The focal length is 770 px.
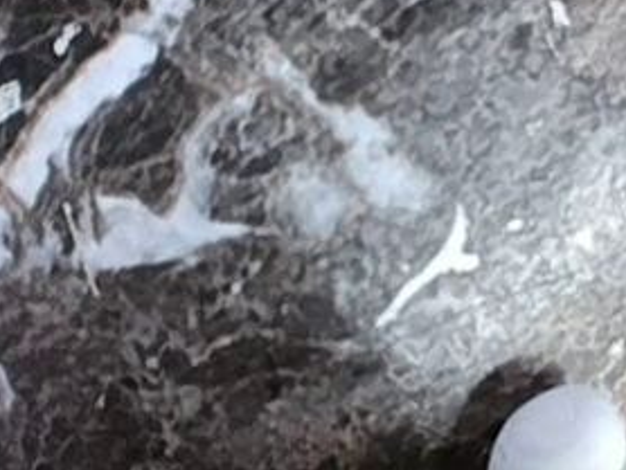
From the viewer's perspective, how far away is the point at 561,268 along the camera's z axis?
0.100 m

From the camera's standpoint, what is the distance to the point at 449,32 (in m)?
0.092

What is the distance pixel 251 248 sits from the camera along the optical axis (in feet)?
0.304

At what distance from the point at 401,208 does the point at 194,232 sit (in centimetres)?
2.5

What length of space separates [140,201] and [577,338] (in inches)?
2.40

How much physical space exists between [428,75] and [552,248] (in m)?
0.029

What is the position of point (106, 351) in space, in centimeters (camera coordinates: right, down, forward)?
(-2.5, 1.4, 9.2)

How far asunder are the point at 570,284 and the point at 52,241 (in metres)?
0.067

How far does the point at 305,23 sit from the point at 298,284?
0.103ft

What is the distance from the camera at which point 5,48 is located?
0.083 metres

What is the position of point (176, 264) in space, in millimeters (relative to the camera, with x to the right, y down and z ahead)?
(-16, 4, 91)

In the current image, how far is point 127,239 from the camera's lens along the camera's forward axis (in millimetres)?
90

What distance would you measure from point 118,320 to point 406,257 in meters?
0.036

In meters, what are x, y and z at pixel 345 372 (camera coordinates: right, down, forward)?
(0.004, 0.017, 0.097)

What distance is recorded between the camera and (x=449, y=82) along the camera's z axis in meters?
0.093

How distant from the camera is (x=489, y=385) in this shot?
0.332ft

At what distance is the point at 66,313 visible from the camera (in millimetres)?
90

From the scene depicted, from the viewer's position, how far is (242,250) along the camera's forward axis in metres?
0.092
